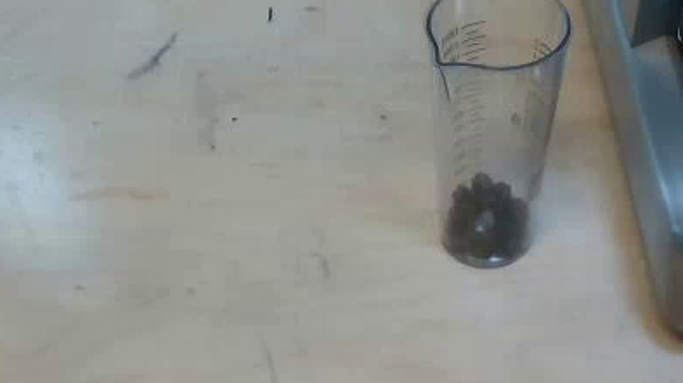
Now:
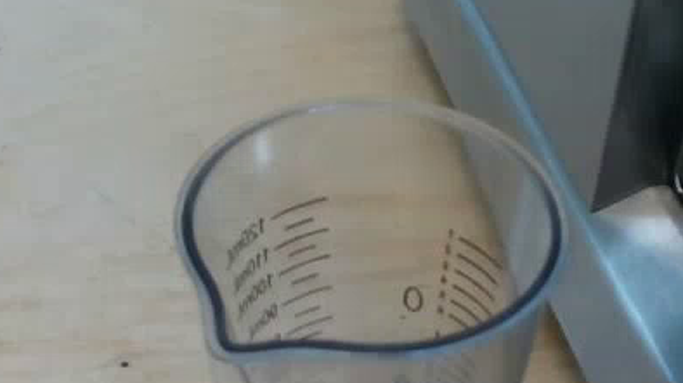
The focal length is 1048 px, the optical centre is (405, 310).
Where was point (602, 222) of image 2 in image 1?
[636, 52]
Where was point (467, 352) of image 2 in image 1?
[522, 74]
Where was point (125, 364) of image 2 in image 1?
[383, 117]
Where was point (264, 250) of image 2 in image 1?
[456, 42]
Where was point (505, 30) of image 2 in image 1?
out of view
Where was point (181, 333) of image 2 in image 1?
[412, 105]
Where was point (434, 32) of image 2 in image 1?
out of view
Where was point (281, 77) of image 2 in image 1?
out of view
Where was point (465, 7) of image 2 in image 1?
out of view
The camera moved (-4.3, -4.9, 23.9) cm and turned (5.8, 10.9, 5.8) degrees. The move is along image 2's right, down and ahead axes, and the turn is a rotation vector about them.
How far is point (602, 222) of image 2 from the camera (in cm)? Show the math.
Same point in image 1: (636, 52)
Lens distortion: small
With the camera's turn undone = (636, 52) rotated by (-5.8, -10.9, -5.8) degrees = (410, 155)
Disparity in x = 410 - 602 = -192 px
Pixels from centre = 410 - 405 = 5 px
Depth = (focal length × move right - pixels from centre × move ahead) / disparity = (1048 × (-4.3) - 5 × 23.9) / (-192) = (-4506.4 - 119.5) / (-192) = -4625.9 / (-192) = 24.1 cm
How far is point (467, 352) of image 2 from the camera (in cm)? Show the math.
Same point in image 1: (522, 74)
Lens distortion: small
With the camera's turn undone = (522, 74) rotated by (-5.8, -10.9, -5.8) degrees = (303, 183)
Disparity in y = 183 - 352 = -169 px
Pixels from centre = 183 - 310 = -127 px
Depth = (focal length × move down - pixels from centre × move ahead) / disparity = (1048 × (-4.9) - (-127) × 23.9) / (-169) = (-5135.2 - (-3035.3)) / (-169) = -2099.9 / (-169) = 12.4 cm
